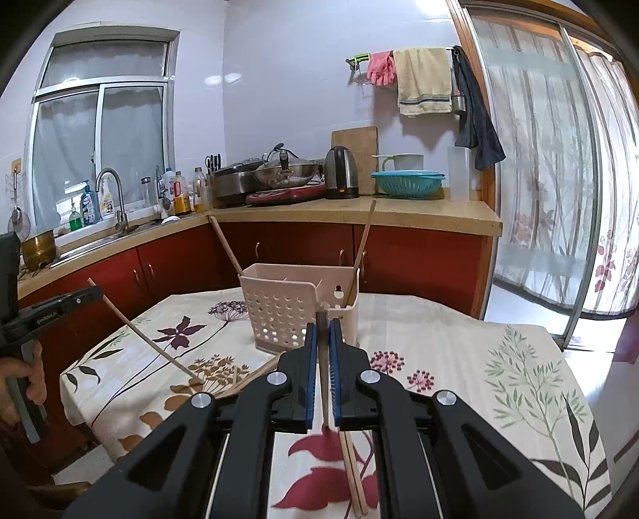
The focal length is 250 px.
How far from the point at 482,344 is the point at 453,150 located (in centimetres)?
69.9

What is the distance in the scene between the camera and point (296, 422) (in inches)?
2.55

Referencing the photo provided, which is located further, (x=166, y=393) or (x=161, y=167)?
(x=161, y=167)

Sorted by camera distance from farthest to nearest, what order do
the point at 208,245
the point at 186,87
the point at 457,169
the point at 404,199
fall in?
the point at 186,87
the point at 208,245
the point at 404,199
the point at 457,169

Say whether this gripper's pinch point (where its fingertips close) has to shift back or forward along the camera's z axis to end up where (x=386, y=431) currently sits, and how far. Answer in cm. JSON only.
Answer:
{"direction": "back", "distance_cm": 7.4}

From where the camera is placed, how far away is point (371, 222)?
0.632m

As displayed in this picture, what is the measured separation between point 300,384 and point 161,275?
1.031m

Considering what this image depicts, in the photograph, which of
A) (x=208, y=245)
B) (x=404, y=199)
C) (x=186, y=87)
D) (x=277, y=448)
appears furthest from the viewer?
(x=186, y=87)

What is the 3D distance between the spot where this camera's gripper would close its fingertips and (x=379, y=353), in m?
0.298

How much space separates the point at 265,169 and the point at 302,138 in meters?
0.454

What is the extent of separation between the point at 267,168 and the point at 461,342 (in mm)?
954

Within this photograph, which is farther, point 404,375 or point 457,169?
point 457,169

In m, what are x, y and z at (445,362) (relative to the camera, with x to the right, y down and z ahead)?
(0.201, 0.152, 0.341)

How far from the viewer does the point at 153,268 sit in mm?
832

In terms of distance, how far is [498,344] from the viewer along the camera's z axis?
348 millimetres

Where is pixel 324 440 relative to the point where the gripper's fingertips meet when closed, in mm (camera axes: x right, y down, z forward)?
(1, 170, 112)

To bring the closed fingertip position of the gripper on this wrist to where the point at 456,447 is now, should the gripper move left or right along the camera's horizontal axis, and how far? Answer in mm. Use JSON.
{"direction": "right", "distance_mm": 35}

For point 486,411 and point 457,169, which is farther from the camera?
point 457,169

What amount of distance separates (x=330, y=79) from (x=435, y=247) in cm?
112.4

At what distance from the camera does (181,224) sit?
36.44 inches

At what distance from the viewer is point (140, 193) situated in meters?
1.300

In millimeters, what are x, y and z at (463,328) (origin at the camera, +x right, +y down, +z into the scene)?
(278, 117, 416)

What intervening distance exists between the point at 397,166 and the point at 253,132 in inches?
41.82

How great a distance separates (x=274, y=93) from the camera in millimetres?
1253

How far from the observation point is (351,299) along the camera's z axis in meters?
0.371

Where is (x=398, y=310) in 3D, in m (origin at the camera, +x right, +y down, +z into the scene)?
(0.171, 0.092, 0.526)

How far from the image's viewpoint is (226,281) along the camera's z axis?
113.7 cm
